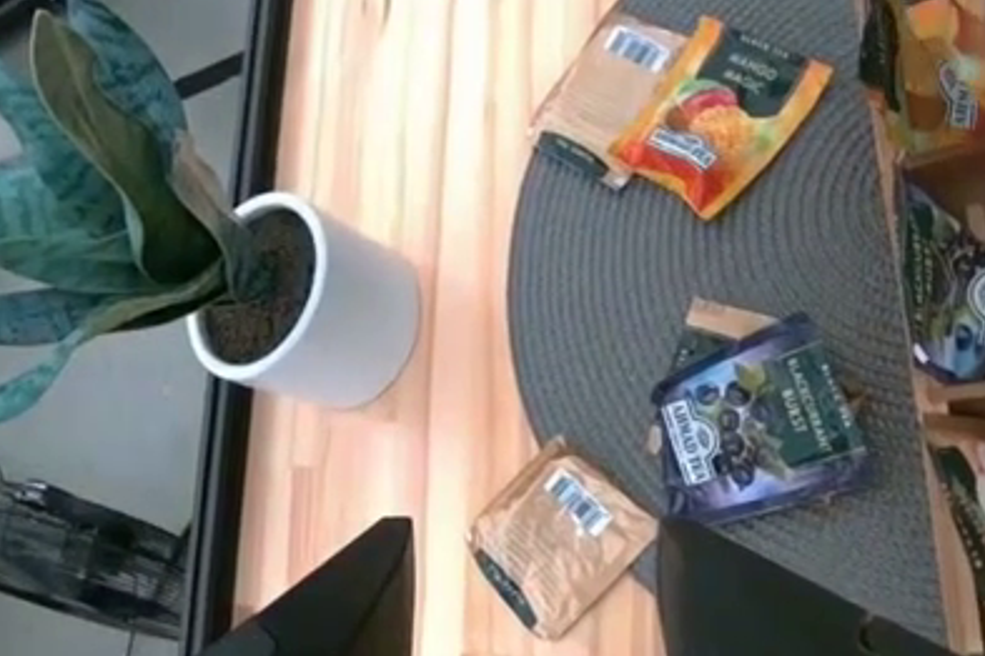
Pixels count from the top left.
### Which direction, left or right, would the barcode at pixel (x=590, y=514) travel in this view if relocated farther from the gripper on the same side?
Right.

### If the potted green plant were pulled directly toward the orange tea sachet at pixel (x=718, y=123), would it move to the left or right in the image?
Right.

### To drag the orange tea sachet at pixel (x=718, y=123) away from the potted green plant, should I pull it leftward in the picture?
No.

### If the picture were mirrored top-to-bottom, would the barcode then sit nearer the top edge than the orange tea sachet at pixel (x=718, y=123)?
Yes.

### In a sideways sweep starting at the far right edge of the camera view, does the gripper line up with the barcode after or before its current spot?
Before.

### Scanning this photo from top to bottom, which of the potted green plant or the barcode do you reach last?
The barcode.

